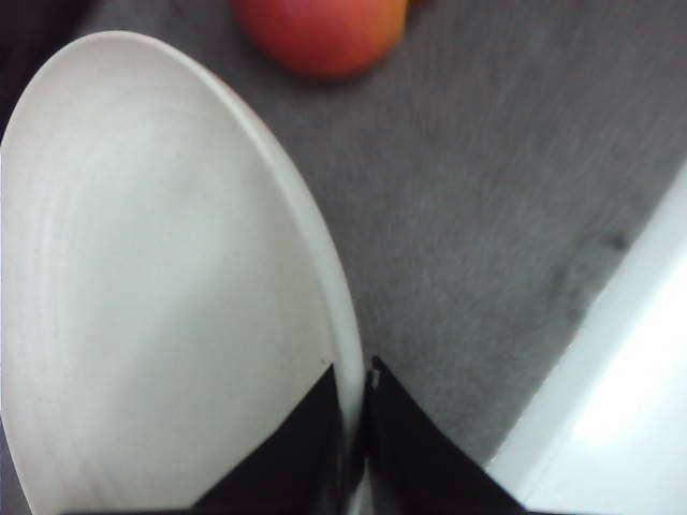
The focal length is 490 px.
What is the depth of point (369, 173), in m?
0.234
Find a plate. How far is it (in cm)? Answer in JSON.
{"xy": [177, 308], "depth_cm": 17.3}
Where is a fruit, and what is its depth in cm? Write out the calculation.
Position in the image: (320, 38)
Endpoints: (250, 39), (399, 39)
Size in the image = 399 - 250 = 149 px
Physical size ~ 6.6 cm
Distance from the camera = focal length * physical size / size in the image = 490 * 6.6 / 149 = 21.7 cm
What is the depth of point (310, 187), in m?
0.238
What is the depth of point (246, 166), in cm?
14.1
